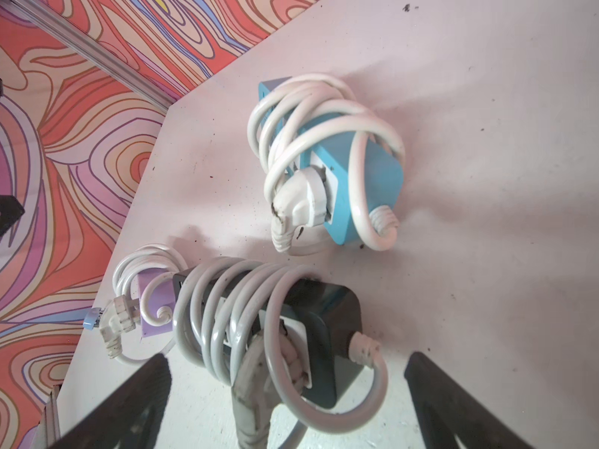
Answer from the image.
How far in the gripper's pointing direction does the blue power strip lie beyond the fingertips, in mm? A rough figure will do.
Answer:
79 millimeters
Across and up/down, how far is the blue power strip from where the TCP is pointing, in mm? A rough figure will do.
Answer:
21 millimeters to the right, then 57 millimeters up
